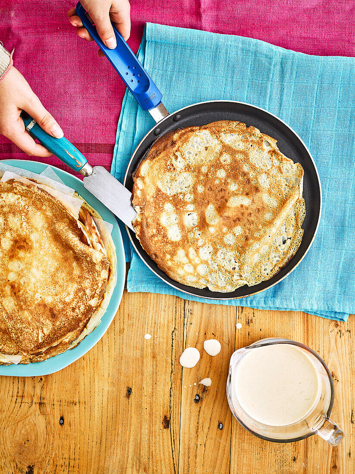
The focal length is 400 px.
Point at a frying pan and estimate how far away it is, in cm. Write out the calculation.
Pixel: (182, 121)
Endpoints: (78, 14), (310, 241)
Apparent size = √((310 - 78)² + (241 - 14)²) = 325 px
Actual size ≈ 40.7 cm
Depth = focal length × actual size / apparent size = 400 × 40.7 / 325 = 50.1 cm
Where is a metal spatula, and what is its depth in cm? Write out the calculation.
Pixel: (90, 173)
Endpoints: (20, 113), (134, 216)
Apparent size = √((134 - 20)² + (216 - 113)²) = 154 px
Actual size ≈ 18.3 cm
Depth = focal length × actual size / apparent size = 400 × 18.3 / 154 = 47.5 cm
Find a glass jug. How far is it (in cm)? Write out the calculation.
Pixel: (302, 425)
Endpoints: (229, 369), (343, 432)
Apparent size = √((343 - 229)² + (432 - 369)²) = 130 px
Actual size ≈ 16.0 cm
Depth = focal length × actual size / apparent size = 400 × 16.0 / 130 = 49.2 cm
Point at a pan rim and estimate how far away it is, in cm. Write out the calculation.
Pixel: (222, 294)
Endpoints: (227, 299), (228, 101)
Apparent size = √((228 - 227)² + (299 - 101)²) = 198 px
Actual size ≈ 24.9 cm
Depth = focal length × actual size / apparent size = 400 × 24.9 / 198 = 50.3 cm
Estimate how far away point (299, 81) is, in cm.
51.7
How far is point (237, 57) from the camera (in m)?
0.517
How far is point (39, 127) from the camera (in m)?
0.468
